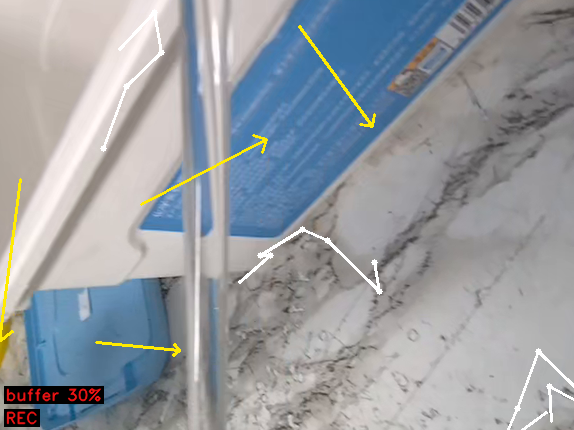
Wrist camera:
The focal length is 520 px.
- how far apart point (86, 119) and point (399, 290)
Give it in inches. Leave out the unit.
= 7.0
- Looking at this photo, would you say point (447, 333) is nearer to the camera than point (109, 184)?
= no
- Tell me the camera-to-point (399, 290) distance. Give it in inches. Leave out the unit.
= 10.7
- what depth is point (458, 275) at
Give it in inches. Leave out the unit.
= 10.0
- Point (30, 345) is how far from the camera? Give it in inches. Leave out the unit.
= 20.9
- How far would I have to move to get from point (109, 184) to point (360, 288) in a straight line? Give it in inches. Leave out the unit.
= 6.0
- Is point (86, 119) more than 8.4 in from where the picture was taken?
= no
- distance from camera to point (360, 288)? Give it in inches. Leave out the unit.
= 11.2
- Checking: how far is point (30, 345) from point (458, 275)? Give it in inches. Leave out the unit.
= 18.5
